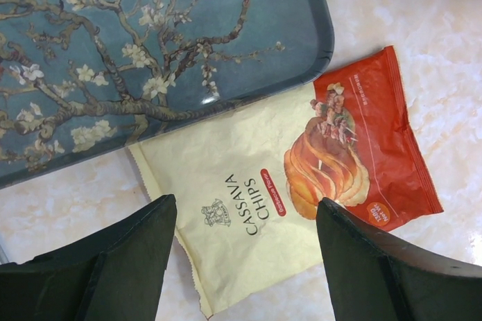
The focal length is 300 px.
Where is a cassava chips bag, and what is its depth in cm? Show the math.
Location: (319, 142)
Edges: (262, 100), (319, 248)
Apparent size = √((319 - 262)² + (248 - 100)²) = 159 px
True size ≈ 16.3 cm
Depth = focal length × true size / apparent size = 300 × 16.3 / 159 = 30.8 cm
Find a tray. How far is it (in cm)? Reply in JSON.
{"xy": [80, 75], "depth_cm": 28.2}
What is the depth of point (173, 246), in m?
0.323
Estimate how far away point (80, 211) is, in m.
0.305
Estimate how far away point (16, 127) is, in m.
0.282
